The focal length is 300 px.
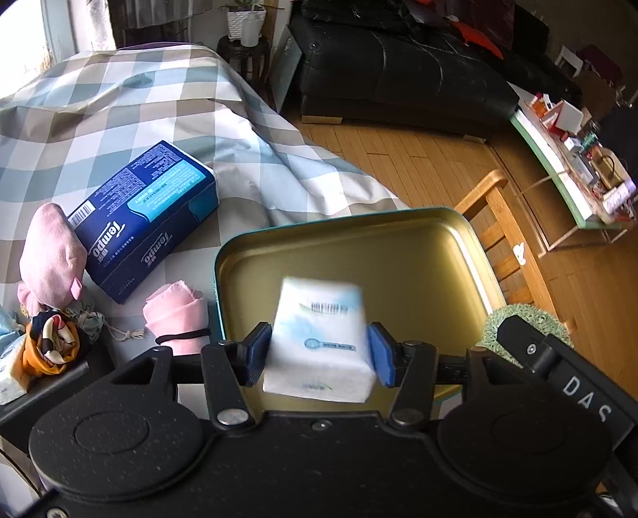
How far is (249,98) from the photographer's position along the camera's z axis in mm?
502

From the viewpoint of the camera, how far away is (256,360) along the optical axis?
0.109 m

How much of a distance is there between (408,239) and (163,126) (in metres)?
0.387

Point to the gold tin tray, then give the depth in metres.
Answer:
[399, 247], 0.338 metres

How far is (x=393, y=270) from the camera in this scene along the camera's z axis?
32.6cm

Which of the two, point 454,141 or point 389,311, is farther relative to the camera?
point 454,141

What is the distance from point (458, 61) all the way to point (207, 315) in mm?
1270

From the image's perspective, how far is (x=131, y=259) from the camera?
23.3cm

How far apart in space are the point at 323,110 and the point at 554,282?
3.795 feet

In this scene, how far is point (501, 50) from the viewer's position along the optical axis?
1.470 meters

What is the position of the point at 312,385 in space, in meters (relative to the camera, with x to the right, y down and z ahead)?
(-0.004, 0.057, 0.125)

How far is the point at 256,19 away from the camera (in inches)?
29.69

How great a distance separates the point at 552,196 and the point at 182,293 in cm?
175.2

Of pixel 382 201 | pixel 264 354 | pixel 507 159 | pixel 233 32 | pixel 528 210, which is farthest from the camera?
pixel 507 159

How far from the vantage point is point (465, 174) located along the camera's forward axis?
3.647 ft

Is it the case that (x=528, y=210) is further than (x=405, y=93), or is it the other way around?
(x=528, y=210)

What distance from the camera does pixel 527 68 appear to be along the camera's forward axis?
1.473m

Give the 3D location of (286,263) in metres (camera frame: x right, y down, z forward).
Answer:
(-0.036, 0.005, 0.306)
